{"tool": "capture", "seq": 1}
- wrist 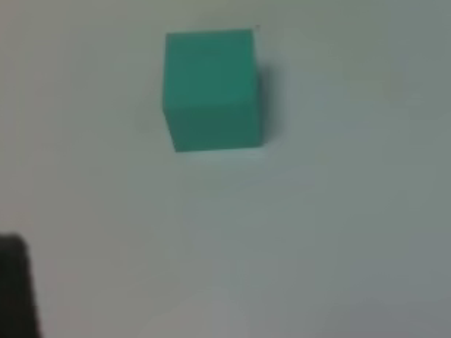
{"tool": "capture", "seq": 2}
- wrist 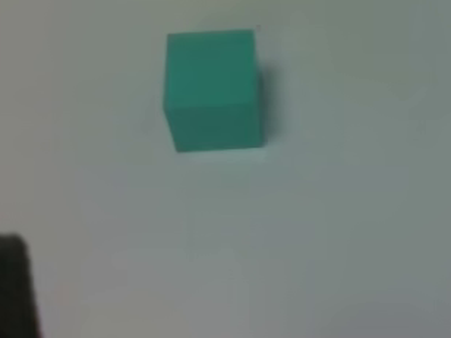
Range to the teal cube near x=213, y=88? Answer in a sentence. In camera coordinates, the teal cube near x=213, y=88 has a depth of 37.4 centimeters.
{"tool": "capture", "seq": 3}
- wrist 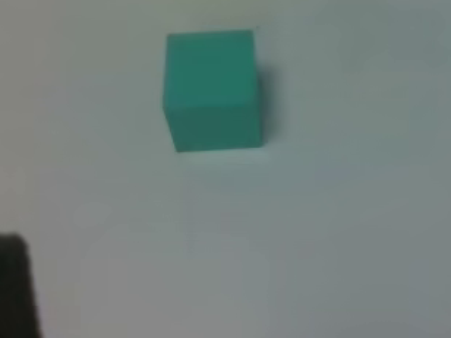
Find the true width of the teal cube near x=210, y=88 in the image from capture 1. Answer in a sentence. To grasp the teal cube near x=210, y=88 in the image from capture 1, the gripper must open about 4.1 centimeters.
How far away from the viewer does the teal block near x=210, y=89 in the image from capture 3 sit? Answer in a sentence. From the look of it, the teal block near x=210, y=89 in the image from capture 3 is 37.3 centimeters from the camera.
